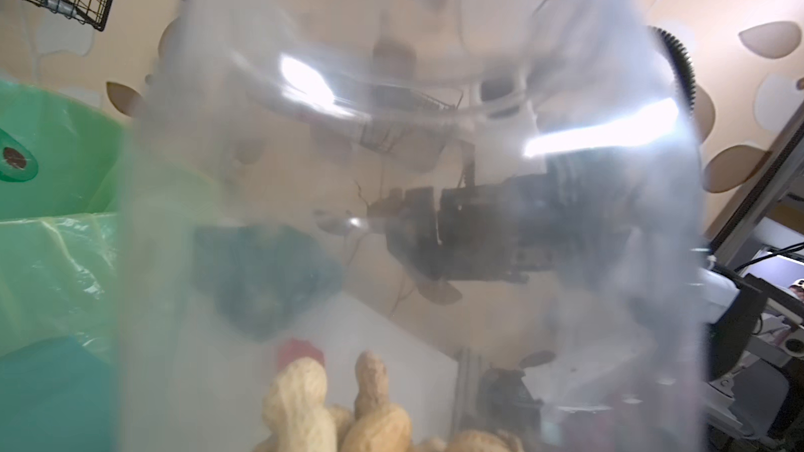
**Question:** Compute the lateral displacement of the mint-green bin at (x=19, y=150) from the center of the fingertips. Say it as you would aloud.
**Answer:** three hundred thirty-three millimetres left

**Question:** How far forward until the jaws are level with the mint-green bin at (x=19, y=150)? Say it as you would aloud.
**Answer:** two hundred thirty-seven millimetres

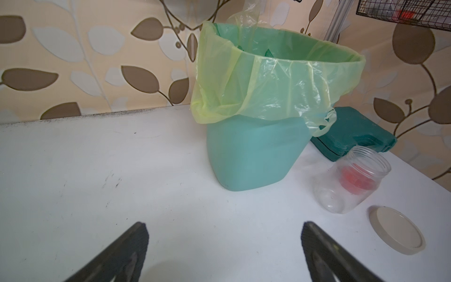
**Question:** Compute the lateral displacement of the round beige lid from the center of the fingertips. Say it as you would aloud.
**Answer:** three hundred thirty-six millimetres right

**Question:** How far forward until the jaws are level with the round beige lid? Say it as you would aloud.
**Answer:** one hundred thirty-six millimetres

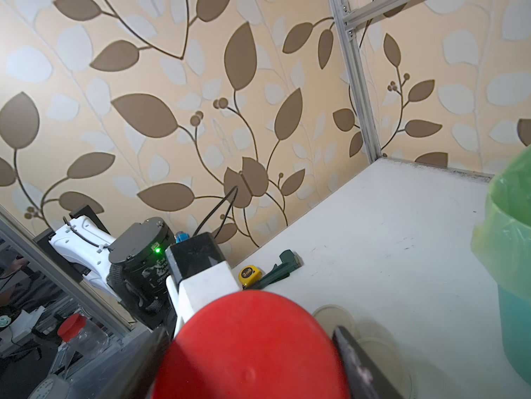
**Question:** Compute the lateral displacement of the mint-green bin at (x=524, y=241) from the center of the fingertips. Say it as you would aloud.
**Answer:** two hundred fourteen millimetres right

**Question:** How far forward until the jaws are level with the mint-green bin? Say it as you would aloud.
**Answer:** ninety-two millimetres

